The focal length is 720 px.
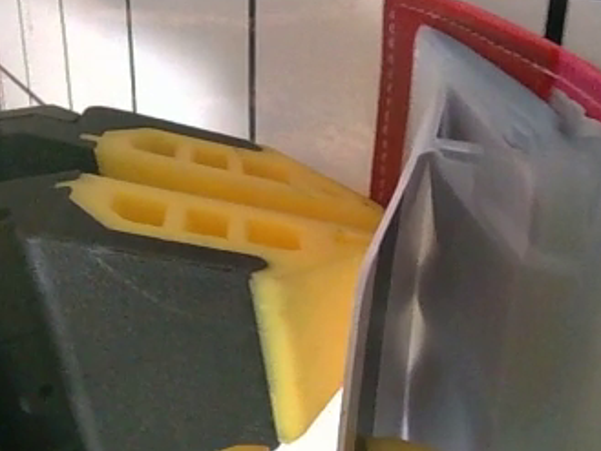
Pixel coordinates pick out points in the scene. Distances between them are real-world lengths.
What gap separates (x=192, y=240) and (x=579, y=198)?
59 millimetres

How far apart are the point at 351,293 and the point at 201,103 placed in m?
0.124

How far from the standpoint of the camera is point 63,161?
14.1 cm

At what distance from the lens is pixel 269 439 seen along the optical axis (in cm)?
12.3

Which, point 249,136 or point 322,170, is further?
point 249,136

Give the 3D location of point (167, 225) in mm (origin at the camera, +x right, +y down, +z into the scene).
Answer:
(-22, 0, 118)

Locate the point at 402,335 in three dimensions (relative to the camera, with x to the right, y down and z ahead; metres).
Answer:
(0.020, 0.021, 0.139)

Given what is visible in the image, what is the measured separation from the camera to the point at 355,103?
0.161m

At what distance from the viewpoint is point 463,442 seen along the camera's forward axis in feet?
0.420

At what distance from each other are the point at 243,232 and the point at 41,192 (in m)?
0.035

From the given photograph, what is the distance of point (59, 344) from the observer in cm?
11.2

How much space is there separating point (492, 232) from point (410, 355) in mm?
33

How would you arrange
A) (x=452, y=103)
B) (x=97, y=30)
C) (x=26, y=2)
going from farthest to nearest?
(x=26, y=2) > (x=97, y=30) > (x=452, y=103)

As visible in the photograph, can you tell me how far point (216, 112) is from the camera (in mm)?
225

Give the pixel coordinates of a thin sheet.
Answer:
(355, 371)

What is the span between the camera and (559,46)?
0.365 feet

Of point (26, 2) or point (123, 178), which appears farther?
point (26, 2)

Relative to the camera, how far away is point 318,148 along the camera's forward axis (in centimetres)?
17.8
